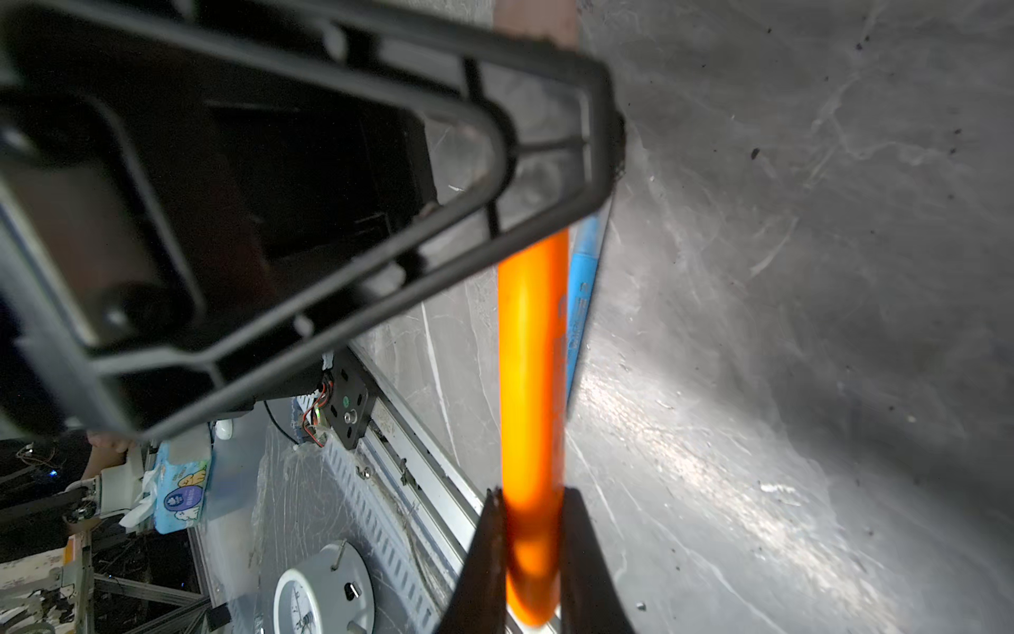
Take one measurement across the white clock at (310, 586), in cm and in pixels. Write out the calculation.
True span ≈ 8.3 cm
Opposite edges: (276, 586), (372, 586)
Apparent span = 372 - 276 = 96 px
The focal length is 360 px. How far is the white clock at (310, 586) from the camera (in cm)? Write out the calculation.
Distance from the camera = focal length · true span / apparent span = 360 · 8.3 / 96 = 31.1 cm
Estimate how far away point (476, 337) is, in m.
0.261
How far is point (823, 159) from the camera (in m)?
0.145
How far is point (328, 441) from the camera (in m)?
0.377
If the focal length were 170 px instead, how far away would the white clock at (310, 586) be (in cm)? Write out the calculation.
Distance from the camera = focal length · true span / apparent span = 170 · 8.3 / 96 = 14.7 cm
